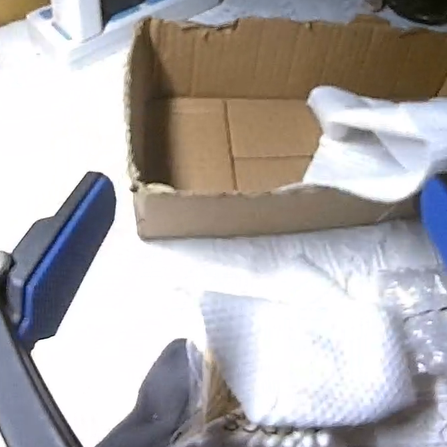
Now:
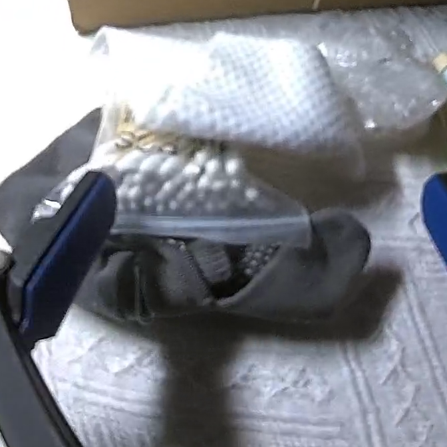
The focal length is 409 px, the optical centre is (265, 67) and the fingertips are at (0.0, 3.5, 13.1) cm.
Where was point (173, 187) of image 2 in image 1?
out of view
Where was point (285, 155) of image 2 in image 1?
[364, 424]
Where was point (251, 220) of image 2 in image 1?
out of view
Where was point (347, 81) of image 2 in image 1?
[412, 339]
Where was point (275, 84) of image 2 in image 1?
[356, 357]
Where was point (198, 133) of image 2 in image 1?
[300, 426]
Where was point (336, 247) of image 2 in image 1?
out of view
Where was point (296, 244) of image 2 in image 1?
out of view
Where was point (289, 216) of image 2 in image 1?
out of view
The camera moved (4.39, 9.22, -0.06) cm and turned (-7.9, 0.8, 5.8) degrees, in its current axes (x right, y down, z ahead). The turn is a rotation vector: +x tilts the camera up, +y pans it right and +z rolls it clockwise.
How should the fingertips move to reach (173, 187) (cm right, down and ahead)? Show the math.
In image 1: out of view, so can't triangulate
Depth: about 11.9 cm
Right of the camera: about -2.8 cm
Down from the camera: about 3.7 cm
From the fingertips = (right, down, depth) - fingertips = (-2.8, 3.7, 11.9) - (0.0, 3.5, 13.1) = (-2.8, 0.2, -1.2) cm
Between the fingers? maybe
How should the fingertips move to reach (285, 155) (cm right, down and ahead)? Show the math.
In image 1: (364, 424)
Lens distortion: too large to triangulate
Depth: about 13.2 cm
Right of the camera = (x - centre x) * depth / focal length = (285 - 265) * 13.2 / 409 = 0.6 cm
Down from the camera = (y - centre y) * depth / focal length = (155 - 67) * 13.2 / 409 = 2.8 cm
From the fingertips = (right, down, depth) - fingertips = (0.6, 2.8, 13.2) - (0.0, 3.5, 13.1) = (0.6, -0.7, 0.1) cm
Between the fingers? yes
